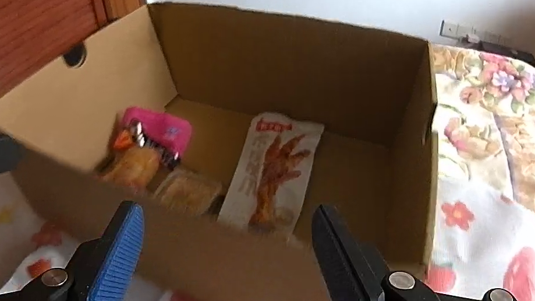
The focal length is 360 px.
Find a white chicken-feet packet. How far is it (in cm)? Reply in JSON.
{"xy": [275, 172], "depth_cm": 30.9}
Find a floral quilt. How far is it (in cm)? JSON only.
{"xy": [499, 102], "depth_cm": 77.1}
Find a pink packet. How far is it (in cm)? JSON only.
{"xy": [158, 129], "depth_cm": 34.3}
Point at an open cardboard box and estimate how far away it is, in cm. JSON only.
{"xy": [353, 56], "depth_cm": 31.1}
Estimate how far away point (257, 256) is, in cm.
14.7
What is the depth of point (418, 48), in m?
0.28
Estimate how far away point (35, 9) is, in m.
0.89
